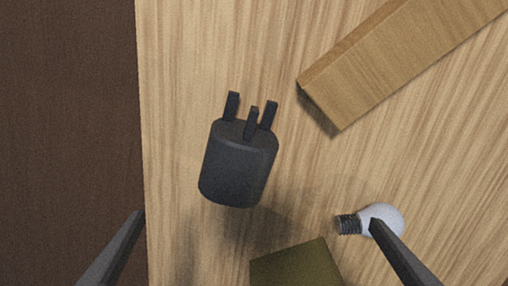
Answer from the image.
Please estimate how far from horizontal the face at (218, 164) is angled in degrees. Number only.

27

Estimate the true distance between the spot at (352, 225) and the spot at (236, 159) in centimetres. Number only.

10

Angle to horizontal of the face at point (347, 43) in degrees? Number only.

90

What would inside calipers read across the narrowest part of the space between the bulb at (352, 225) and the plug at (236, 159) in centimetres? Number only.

6

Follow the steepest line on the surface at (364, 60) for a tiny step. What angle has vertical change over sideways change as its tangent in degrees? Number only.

0

